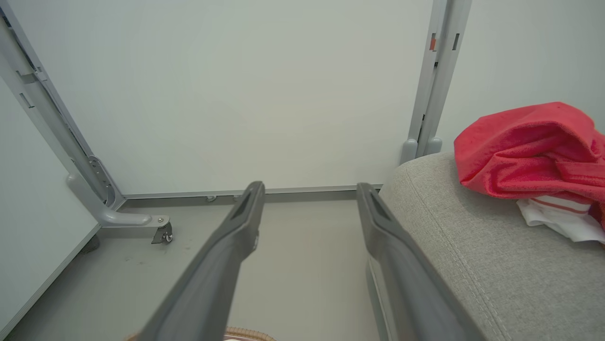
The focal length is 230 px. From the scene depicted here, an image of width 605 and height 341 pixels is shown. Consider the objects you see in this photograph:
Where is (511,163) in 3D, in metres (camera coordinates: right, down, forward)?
(0.216, -0.007, 0.232)

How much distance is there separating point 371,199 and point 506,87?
738 mm

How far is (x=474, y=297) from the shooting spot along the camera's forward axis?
0.218 meters

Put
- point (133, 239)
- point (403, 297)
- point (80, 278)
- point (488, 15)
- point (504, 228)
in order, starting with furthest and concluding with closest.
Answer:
point (133, 239), point (80, 278), point (488, 15), point (504, 228), point (403, 297)

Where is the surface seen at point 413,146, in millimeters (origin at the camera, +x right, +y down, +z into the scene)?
(322, -69, 666)

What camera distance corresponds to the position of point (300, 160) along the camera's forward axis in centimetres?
71.9

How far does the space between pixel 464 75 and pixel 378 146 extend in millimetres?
274

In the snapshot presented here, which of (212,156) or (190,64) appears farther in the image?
(212,156)

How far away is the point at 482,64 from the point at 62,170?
3.652 feet

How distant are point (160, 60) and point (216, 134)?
225 millimetres

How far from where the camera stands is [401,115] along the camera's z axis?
2.079 ft

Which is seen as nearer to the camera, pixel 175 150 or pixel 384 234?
pixel 384 234

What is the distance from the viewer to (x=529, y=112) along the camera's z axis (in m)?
0.244

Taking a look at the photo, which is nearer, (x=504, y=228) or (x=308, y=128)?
(x=504, y=228)

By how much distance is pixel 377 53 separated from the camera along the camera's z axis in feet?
1.808

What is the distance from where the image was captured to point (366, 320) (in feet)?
1.646

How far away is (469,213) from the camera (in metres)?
0.278

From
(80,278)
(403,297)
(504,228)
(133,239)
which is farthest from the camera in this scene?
(133,239)

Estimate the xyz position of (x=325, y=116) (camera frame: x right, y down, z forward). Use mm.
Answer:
(66, -147, 641)

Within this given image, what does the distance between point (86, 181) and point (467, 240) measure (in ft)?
3.119

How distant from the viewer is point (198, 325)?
5.6 centimetres

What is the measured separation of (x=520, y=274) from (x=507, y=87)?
0.590 meters

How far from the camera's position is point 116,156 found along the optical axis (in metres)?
0.718
